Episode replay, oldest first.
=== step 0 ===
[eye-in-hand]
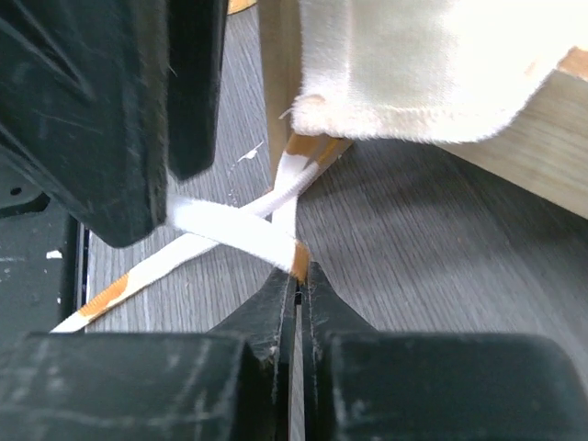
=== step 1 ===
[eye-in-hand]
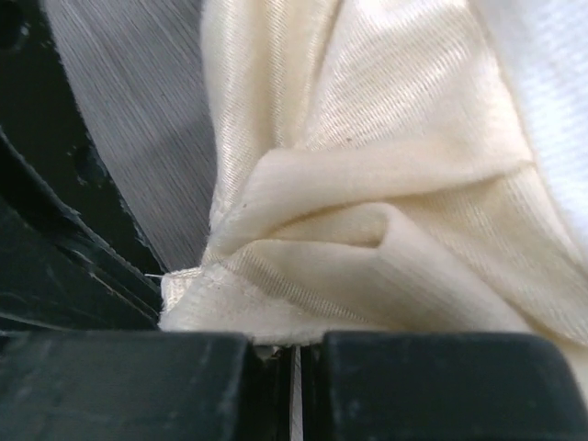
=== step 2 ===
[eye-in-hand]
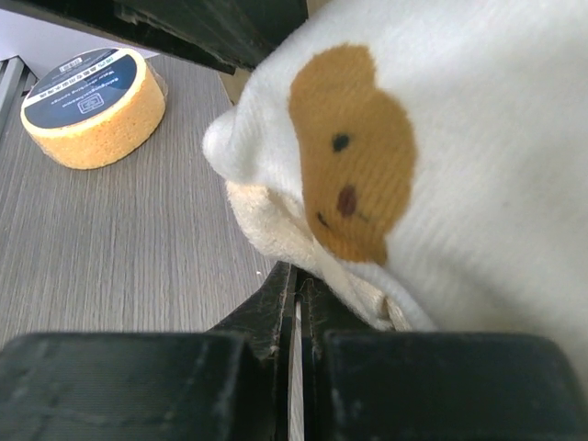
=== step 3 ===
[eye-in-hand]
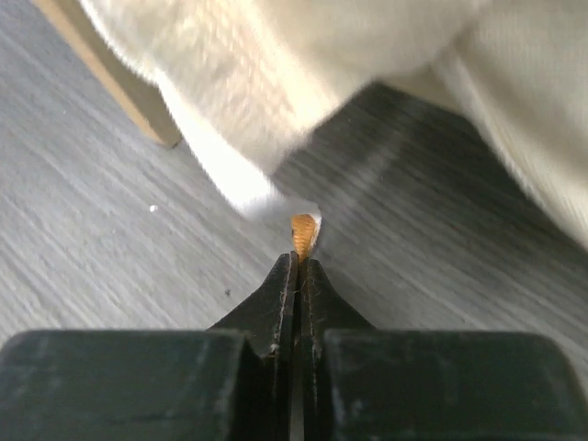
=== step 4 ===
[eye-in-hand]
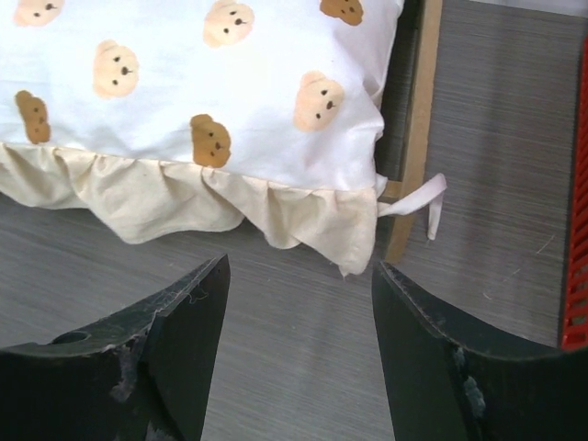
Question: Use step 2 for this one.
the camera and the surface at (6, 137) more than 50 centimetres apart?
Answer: no

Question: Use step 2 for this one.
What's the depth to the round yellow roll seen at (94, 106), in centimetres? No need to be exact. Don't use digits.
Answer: thirty centimetres

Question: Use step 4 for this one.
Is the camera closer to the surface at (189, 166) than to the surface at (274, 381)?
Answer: yes

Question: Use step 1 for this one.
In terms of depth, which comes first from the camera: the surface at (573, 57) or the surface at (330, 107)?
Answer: the surface at (573, 57)

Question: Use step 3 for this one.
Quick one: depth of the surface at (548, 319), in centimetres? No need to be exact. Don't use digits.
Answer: fourteen centimetres

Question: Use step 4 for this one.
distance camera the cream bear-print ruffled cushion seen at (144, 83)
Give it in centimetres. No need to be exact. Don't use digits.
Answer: twenty-seven centimetres

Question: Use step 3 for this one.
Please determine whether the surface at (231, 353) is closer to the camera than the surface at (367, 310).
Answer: yes

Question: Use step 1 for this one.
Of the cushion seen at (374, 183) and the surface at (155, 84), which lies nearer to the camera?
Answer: the cushion seen at (374, 183)

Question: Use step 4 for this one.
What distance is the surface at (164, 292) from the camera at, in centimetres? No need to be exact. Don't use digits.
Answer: ten centimetres

